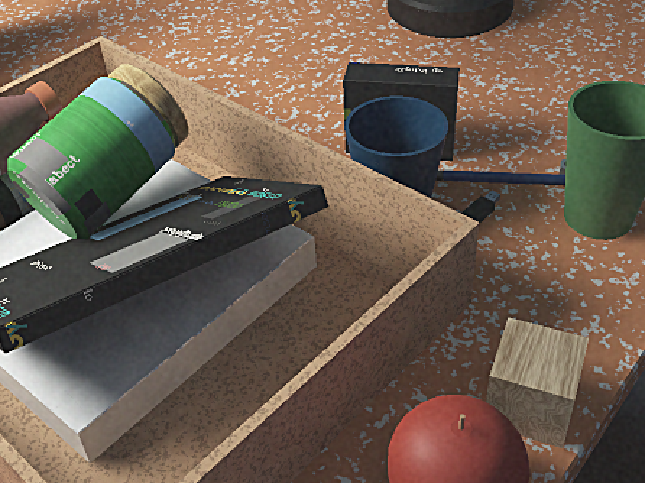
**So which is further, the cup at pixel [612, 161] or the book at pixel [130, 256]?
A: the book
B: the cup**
B: the cup

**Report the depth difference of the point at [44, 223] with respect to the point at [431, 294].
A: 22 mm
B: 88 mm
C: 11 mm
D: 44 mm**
B: 88 mm

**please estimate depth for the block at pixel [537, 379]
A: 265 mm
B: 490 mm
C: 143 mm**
B: 490 mm

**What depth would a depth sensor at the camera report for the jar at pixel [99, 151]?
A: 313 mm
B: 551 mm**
B: 551 mm

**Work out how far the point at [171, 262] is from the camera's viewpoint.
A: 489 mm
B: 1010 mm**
A: 489 mm

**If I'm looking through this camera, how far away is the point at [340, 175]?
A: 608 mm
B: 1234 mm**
A: 608 mm

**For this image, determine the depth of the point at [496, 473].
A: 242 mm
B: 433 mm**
B: 433 mm

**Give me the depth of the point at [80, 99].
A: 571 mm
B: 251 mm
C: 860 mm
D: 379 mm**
A: 571 mm

